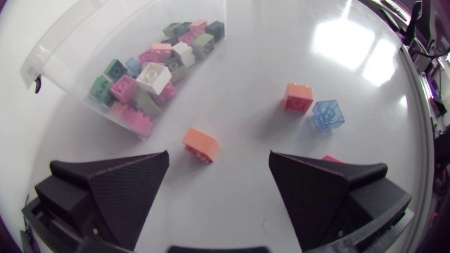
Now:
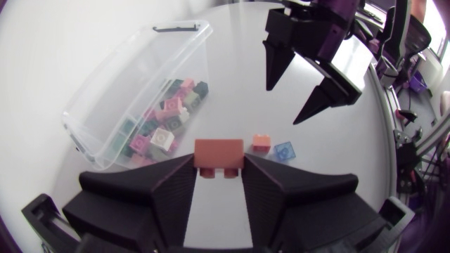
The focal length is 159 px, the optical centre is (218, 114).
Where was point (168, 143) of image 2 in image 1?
[160, 82]
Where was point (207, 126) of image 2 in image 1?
[219, 73]
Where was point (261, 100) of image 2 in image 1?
[291, 49]
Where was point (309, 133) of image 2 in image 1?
[354, 96]
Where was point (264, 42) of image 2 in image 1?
out of view
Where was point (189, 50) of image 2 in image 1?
out of view
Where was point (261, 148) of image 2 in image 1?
[297, 104]
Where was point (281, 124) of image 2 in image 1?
[320, 80]
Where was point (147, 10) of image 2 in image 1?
out of view
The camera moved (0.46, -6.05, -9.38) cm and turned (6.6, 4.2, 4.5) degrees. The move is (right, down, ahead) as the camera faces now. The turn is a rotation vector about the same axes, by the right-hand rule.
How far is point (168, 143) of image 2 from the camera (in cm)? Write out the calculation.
Match in image 1: (160, 82)
Lens distortion: small
With the camera's turn undone = (160, 82) rotated by (-6.6, -4.2, -4.5) degrees = (146, 105)
Shift in y = 105 − 143 = -38 px
Pixels from centre = 105 − 114 = -9 px
Depth = (focal length × move down − pixels from centre × move ahead) ÷ shift = (159 × (-6.05) − (-9) × (-9.38)) ÷ (-38) = (-961.95 − 84.42) ÷ (-38) = -1046.37 ÷ (-38) = 27.5 cm
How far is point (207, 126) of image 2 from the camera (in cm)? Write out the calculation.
Match in image 1: (219, 73)
Lens distortion: small
With the camera's turn undone = (219, 73) rotated by (-6.6, -4.2, -4.5) degrees = (205, 92)
Shift in y = 92 − 126 = -34 px
Pixels from centre = 92 − 114 = -22 px
Depth = (focal length × move down − pixels from centre × move ahead) ÷ shift = (159 × (-6.05) − (-22) × (-9.38)) ÷ (-34) = (-961.95 − 206.36) ÷ (-34) = -1168.31 ÷ (-34) = 34.4 cm
